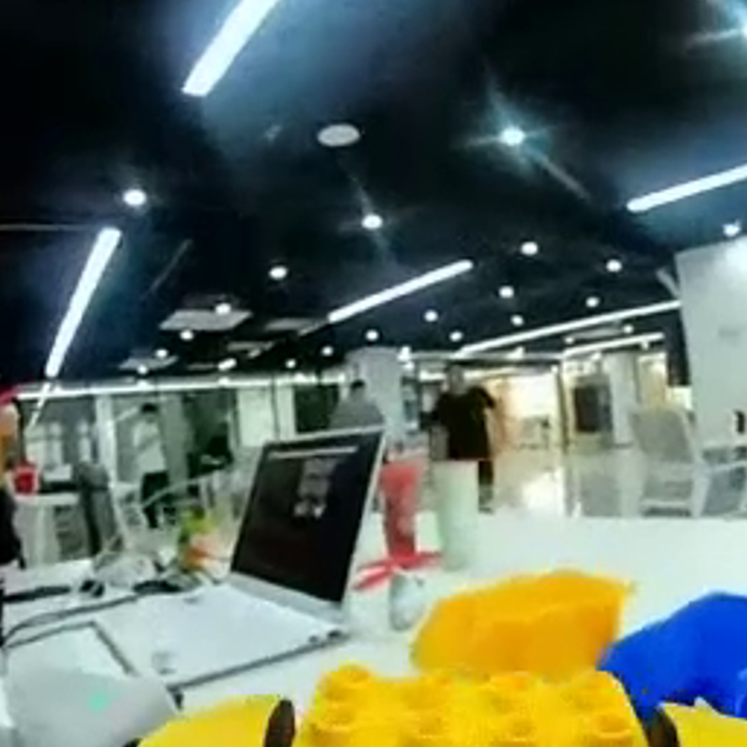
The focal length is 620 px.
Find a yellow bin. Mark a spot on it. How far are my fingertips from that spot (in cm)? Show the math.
Where the fingertips would meet: at (518, 669), depth ≈ 12.8 cm
Yellow bin: at (520, 622), depth ≈ 46.7 cm
Ahead = object depth - fingertip depth = 46.7 - 12.8 = 33.9 cm
Right of the fingertips ≈ 3.1 cm
Down from the fingertips ≈ 10.6 cm
Distance = √(ahead² + right² + down²) = √(33.9² + 3.1² + 10.6²) = 35.7 cm
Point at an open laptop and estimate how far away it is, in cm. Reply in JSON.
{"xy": [287, 532], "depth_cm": 82.3}
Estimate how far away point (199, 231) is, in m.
4.085
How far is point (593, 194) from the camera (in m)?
4.136
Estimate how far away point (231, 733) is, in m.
0.084
